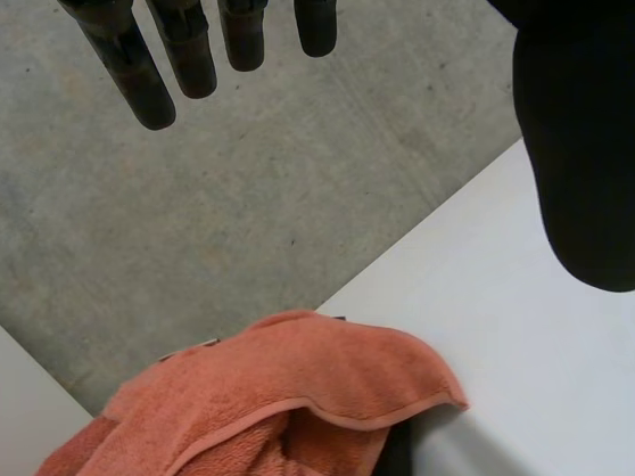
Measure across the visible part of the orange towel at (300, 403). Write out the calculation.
Physical size ≈ 26.5 cm
Endpoints: (108, 403), (468, 403)
Size in the image = 468 - 108 = 360 px
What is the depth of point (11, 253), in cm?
56.9
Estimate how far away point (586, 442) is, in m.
0.22
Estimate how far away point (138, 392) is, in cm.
32.3
